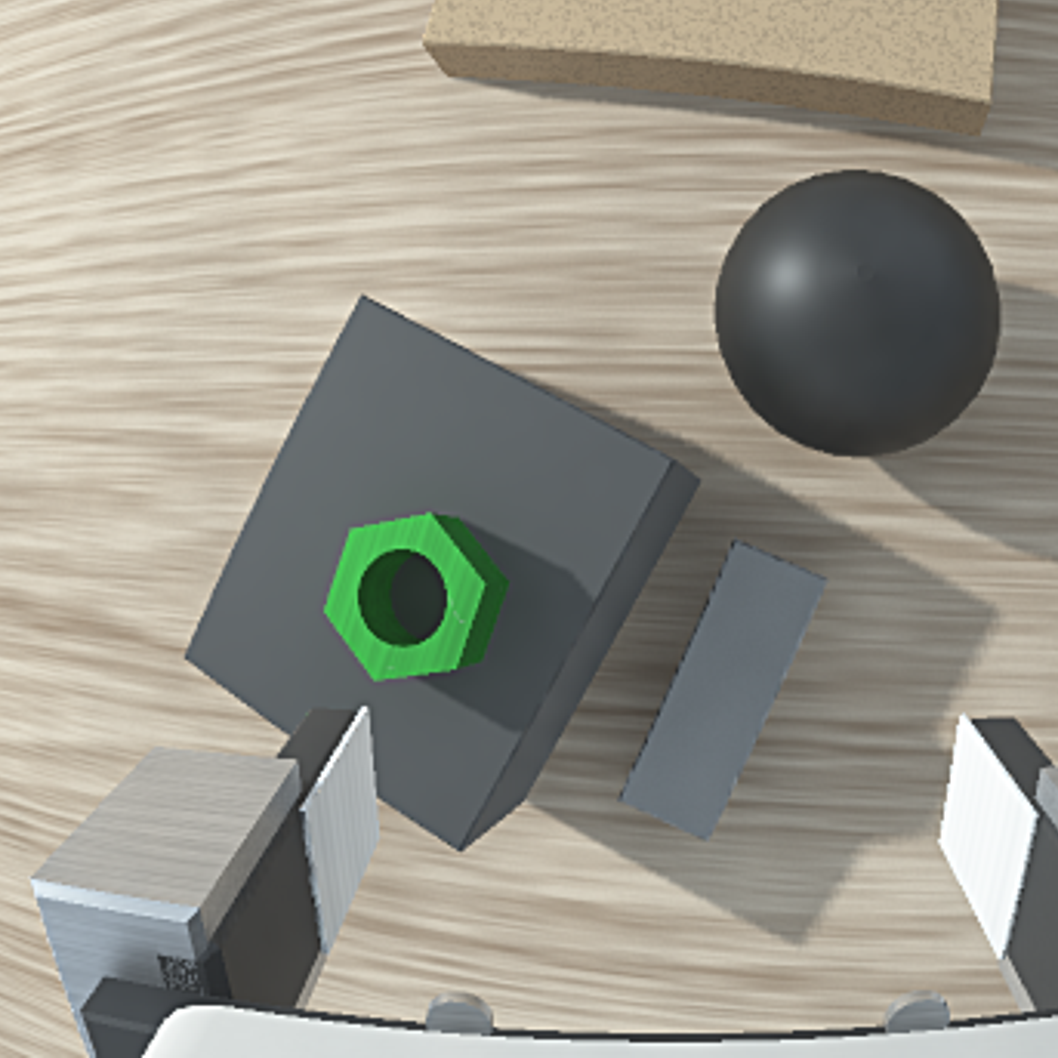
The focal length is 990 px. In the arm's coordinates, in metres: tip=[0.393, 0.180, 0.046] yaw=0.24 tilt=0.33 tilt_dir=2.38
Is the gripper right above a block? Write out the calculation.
Block: at (723, 689)
Where the gripper would land: (732, 680)
Offset right in the image ≈ -0.001 m
Offset up in the image ≈ -0.002 m
Image right, in the arm's axes = (cos(yaw), sin(yaw)) = (cos(0.24), sin(0.24)) = (0.971, 0.238)
Image up, in the arm's axes = (-sin(yaw), cos(yaw)) = (-0.238, 0.971)
Move = offset right · image right + offset up · image up = -0.001 · (0.971, 0.238) + (-0.002) · (-0.238, 0.971) = (0.000, -0.002) m
Goal = tip + move = (0.393, 0.180) + (0.000, -0.002) = (0.393, 0.178) m
Distance to move = √(0.000² + (-0.002)²) = 0.002 m
Lined up (within 0.02 m)? 0.002 < 0.02, so yes
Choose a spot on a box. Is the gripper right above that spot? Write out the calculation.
Box: at (522, 510)
Where the gripper would land: (732, 680)
Offset right in the image ≈ -0.043 m
Offset up in the image ≈ 0.039 m
Image right, in the arm's axes = (cos(yaw), sin(yaw)) = (cos(0.24), sin(0.24)) = (0.971, 0.238)
Image up, in the arm's axes = (-sin(yaw), cos(yaw)) = (-0.238, 0.971)
Move = offset right · image right + offset up · image up = -0.043 · (0.971, 0.238) + 0.039 · (-0.238, 0.971) = (-0.051, 0.028) m
Goal = tip + move = (0.393, 0.180) + (-0.051, 0.028) = (0.342, 0.208) m
Distance to move = √((-0.051)² + 0.028²) = 0.058 m
Lined up (within 0.02 m)? 0.058 ≥ 0.02, so no
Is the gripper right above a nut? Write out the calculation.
Nut: at (377, 618)
Where the gripper would land: (732, 680)
Offset right in the image ≈ -0.072 m
Offset up in the image ≈ 0.016 m
Image right, in the arm's axes = (cos(yaw), sin(yaw)) = (cos(0.24), sin(0.24)) = (0.971, 0.238)
Image up, in the arm's axes = (-sin(yaw), cos(yaw)) = (-0.238, 0.971)
Move = offset right · image right + offset up · image up = -0.072 · (0.971, 0.238) + 0.016 · (-0.238, 0.971) = (-0.074, -0.002) m
Goal = tip + move = (0.393, 0.180) + (-0.074, -0.002) = (0.319, 0.178) m
Distance to move = √((-0.074)² + (-0.002)²) = 0.074 m
Lined up (within 0.02 m)? 0.074 ≥ 0.02, so no
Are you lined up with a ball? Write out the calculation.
Ball: at (859, 313)
Where the gripper would land: (732, 680)
Offset right in the image ≈ 0.028 m
Offset up in the image ≈ 0.079 m
Image right, in the arm's axes = (cos(yaw), sin(yaw)) = (cos(0.24), sin(0.24)) = (0.971, 0.238)
Image up, in the arm's axes = (-sin(yaw), cos(yaw)) = (-0.238, 0.971)
Move = offset right · image right + offset up · image up = 0.028 · (0.971, 0.238) + 0.079 · (-0.238, 0.971) = (0.008, 0.083) m
Goal = tip + move = (0.393, 0.180) + (0.008, 0.083) = (0.401, 0.263) m
Distance to move = √(0.008² + 0.083²) = 0.083 m
Lined up (within 0.02 m)? 0.083 ≥ 0.02, so no
